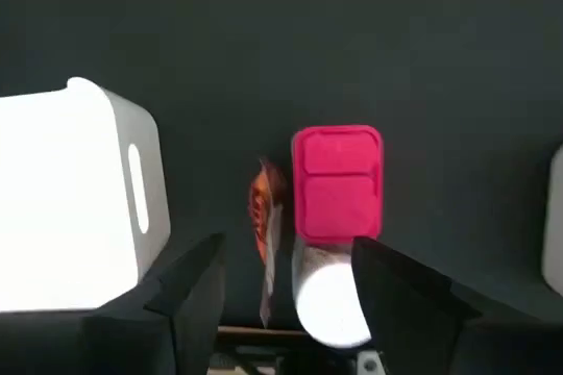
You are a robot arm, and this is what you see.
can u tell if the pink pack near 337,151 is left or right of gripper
right
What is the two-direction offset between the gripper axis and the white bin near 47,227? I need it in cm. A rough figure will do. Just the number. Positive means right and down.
[-15, 4]
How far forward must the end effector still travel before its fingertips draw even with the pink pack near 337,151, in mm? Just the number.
82
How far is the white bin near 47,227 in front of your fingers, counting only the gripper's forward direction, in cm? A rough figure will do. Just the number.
10
